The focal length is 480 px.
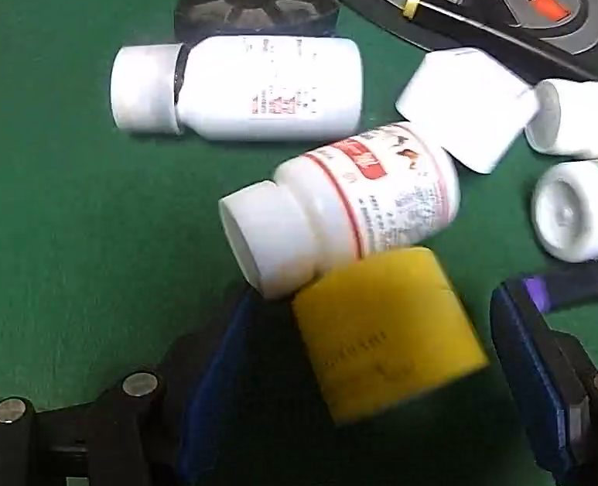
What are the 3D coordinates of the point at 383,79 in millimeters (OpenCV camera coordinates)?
(33, -66, 183)

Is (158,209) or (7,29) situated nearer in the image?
(158,209)

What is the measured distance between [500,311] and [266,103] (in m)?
0.088

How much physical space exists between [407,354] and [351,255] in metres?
0.033

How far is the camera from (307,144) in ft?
0.539

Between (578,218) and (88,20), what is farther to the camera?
(88,20)

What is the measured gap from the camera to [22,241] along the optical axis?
5.42 inches

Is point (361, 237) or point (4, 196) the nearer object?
point (361, 237)

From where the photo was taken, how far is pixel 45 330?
5.01 inches

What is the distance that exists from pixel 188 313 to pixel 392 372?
65mm

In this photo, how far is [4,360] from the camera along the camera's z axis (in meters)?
0.122

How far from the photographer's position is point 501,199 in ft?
0.535

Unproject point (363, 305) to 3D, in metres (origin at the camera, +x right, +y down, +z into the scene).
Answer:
(0.014, 0.013, 0.101)

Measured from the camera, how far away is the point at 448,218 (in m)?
0.133

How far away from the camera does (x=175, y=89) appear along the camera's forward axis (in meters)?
0.137

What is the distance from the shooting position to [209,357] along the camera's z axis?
93mm

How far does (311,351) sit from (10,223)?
10.8cm
